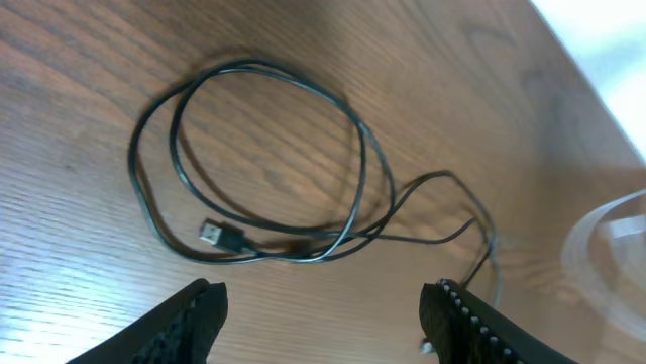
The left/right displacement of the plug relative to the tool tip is 7.5 centimeters to the left.
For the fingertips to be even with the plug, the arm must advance 13.3 centimeters.
